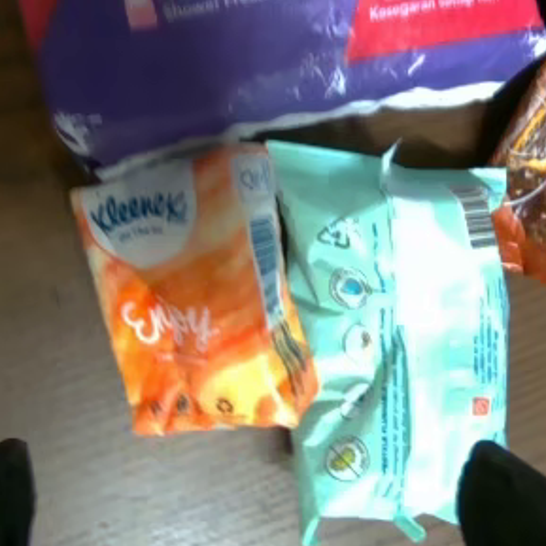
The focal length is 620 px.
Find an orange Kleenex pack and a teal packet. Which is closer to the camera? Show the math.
Orange Kleenex pack: pixel (176, 221), depth ≈ 15.5 cm
Teal packet: pixel (395, 267), depth ≈ 17.5 cm
Compare the depths: 15.5 < 17.5
Closer: orange Kleenex pack
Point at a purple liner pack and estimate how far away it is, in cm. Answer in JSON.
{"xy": [223, 27], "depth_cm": 14.1}
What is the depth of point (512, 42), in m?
0.159
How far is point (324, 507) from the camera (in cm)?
17.4
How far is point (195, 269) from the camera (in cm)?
15.4
